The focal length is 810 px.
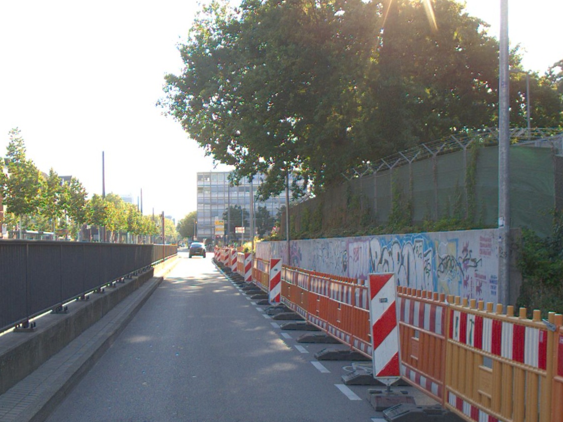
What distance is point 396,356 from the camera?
27.5 ft

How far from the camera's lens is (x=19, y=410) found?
6.65 m

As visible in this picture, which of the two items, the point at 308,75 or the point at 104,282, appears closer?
the point at 104,282

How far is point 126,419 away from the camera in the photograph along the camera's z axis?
280 inches

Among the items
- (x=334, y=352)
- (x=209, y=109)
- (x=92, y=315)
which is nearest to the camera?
(x=334, y=352)

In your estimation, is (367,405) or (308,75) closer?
(367,405)

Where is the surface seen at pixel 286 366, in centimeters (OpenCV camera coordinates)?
(6, 200, 1092)

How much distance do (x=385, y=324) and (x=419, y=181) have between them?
15912 mm

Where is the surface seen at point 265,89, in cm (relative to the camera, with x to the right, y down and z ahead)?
(-74, -529, 3733)

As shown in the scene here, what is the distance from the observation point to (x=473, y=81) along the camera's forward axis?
173ft

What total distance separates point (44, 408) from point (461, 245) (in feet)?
32.7

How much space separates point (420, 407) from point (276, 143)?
95.7 ft

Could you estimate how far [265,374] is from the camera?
10021mm

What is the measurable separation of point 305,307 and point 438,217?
6.73 meters

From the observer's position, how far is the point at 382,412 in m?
7.90

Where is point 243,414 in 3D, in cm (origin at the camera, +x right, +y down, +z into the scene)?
(-36, 182, 753)

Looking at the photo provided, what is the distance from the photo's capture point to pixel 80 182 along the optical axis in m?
59.3

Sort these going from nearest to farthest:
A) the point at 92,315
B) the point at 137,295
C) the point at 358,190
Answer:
the point at 92,315 → the point at 137,295 → the point at 358,190

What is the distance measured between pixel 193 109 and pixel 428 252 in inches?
1211

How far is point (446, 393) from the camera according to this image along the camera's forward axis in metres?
7.69

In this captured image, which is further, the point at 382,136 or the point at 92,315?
the point at 382,136

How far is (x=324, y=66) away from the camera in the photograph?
34.6 meters

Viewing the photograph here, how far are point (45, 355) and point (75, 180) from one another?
52013 mm
